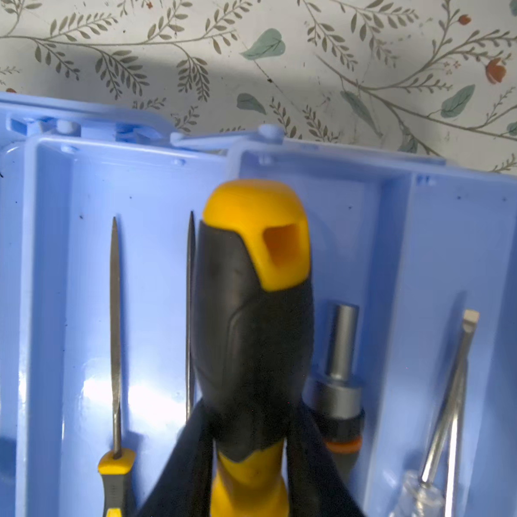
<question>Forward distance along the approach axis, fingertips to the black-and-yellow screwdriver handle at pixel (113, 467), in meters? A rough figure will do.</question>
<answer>~0.02 meters</answer>
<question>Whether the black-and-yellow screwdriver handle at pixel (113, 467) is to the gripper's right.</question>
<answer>no</answer>
